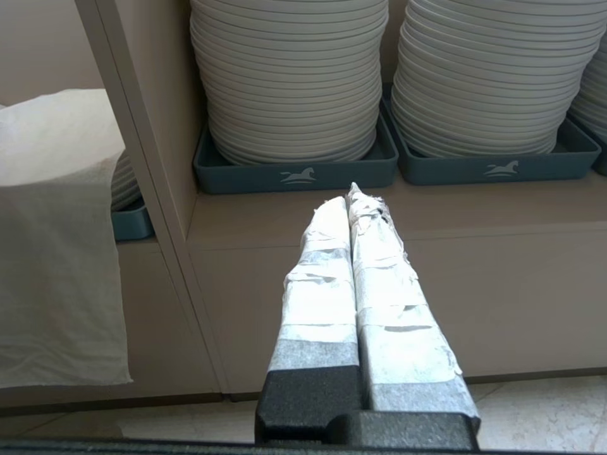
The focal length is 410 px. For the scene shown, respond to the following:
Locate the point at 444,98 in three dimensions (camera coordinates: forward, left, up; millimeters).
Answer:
(481, -170, 156)

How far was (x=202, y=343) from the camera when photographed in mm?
574

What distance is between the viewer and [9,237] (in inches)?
17.10

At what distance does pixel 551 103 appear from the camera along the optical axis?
467 millimetres

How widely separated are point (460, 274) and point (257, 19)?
37.5 centimetres

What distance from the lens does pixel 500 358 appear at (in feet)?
2.10

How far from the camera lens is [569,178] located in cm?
51.4

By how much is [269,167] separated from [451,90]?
23.5 centimetres

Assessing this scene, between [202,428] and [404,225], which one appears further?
[202,428]

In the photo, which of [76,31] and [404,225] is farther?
[76,31]

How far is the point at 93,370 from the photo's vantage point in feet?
1.79

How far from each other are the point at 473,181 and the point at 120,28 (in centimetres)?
42.2

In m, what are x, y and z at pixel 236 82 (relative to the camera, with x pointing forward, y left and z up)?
(0.446, 0.075, 0.160)

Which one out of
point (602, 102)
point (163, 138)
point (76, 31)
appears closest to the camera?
point (163, 138)

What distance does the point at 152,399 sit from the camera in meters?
0.69

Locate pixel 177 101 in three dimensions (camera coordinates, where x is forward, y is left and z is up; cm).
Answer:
(44.7, 13.9, 13.9)

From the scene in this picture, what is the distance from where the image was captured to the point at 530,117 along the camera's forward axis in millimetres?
470

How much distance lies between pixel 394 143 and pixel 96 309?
426 millimetres

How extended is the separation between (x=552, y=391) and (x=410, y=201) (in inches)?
19.26

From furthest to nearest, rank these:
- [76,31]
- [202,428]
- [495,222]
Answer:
1. [202,428]
2. [76,31]
3. [495,222]

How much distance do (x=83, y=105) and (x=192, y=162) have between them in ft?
0.62

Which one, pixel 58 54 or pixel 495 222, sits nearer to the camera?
pixel 495 222

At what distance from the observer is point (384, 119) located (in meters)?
0.59
